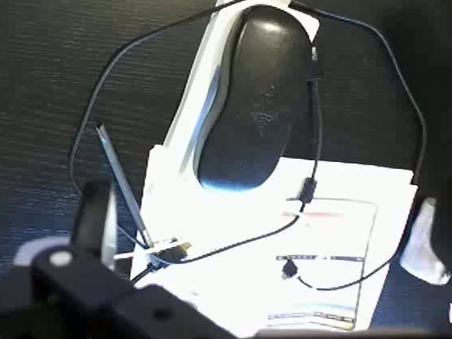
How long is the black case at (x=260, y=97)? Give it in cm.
15.7

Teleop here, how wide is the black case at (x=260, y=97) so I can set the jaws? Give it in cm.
7.3

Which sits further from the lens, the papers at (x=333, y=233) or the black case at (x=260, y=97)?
papers

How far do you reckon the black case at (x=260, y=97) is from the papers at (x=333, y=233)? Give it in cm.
20.4

